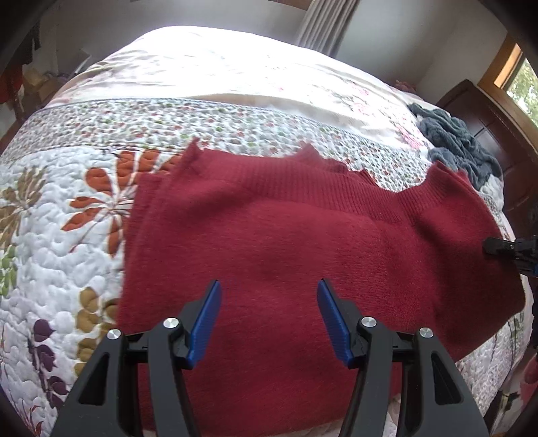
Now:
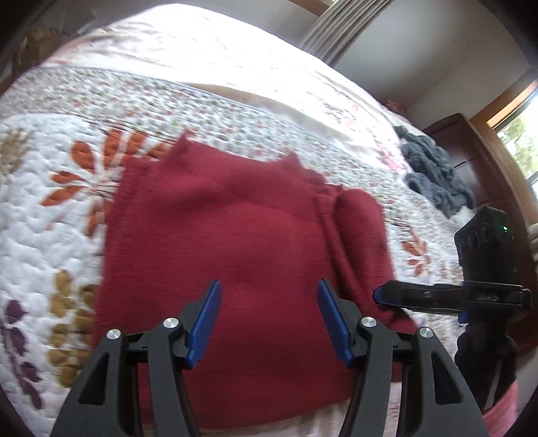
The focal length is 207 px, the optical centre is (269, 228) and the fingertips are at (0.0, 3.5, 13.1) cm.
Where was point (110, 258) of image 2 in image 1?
[129, 270]
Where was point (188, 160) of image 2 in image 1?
[200, 167]
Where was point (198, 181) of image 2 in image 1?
[211, 185]
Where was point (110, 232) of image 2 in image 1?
[128, 246]
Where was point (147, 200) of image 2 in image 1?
[162, 210]
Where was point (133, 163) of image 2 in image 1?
[146, 179]
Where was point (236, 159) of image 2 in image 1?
[249, 159]
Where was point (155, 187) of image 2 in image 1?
[169, 197]
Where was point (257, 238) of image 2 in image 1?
[280, 234]
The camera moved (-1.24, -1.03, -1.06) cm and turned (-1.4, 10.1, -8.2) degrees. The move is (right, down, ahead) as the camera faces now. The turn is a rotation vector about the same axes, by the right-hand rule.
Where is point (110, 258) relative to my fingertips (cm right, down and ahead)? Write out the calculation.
Same point in image 1: (129, 270)
Lens distortion: too large to triangulate
Estimated depth ≈ 12.2 cm
Right of the camera ≈ -12.1 cm
Down from the camera ≈ 2.3 cm
Offset = (right, down, depth) − fingertips = (-12.1, 2.3, 12.2) − (0.0, 3.5, 13.1) = (-12.1, -1.2, -0.9) cm
Would closing now pinch that exact spot? no
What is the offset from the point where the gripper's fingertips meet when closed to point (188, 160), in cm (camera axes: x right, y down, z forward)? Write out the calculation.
Same point in image 1: (200, 167)
Lens distortion: too large to triangulate
Estimated depth ≈ 19.4 cm
Right of the camera ≈ -8.3 cm
Down from the camera ≈ -7.0 cm
Offset = (right, down, depth) − fingertips = (-8.3, -7.0, 19.4) − (0.0, 3.5, 13.1) = (-8.3, -10.5, 6.3) cm
Would closing now pinch that exact spot? no
